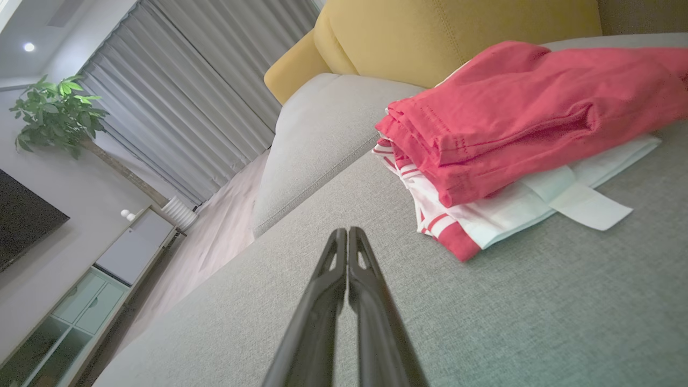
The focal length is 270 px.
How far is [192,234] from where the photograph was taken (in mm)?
2768

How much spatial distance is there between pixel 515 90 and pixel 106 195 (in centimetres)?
360.6

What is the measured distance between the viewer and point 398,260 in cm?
21.0

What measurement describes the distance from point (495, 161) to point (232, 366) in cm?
27.5

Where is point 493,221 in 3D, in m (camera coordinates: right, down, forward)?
(0.094, 0.004, 0.166)

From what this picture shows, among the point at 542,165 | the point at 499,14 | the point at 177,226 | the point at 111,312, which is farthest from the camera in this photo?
the point at 177,226

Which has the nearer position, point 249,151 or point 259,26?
point 259,26

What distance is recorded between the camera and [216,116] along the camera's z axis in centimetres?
336.5

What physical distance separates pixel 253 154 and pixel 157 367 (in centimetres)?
362.5

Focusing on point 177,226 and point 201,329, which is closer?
point 201,329

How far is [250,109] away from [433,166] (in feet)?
12.080

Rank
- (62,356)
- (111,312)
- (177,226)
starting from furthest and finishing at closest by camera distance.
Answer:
(177,226) > (111,312) > (62,356)

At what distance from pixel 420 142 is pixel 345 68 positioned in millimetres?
1605

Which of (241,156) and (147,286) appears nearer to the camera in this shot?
(147,286)

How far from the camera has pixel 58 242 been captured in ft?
6.748

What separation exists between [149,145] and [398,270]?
13.776 feet

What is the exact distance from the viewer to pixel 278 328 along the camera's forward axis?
0.781ft

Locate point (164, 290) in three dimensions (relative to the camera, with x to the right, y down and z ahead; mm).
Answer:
(-1398, 585, 2025)

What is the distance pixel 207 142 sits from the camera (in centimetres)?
349.5

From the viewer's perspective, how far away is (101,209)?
2552 mm

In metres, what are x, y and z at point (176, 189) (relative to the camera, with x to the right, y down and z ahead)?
(-2.366, -0.360, 3.687)

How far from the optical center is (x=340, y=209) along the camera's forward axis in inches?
12.71

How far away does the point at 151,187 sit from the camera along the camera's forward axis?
308.7 centimetres
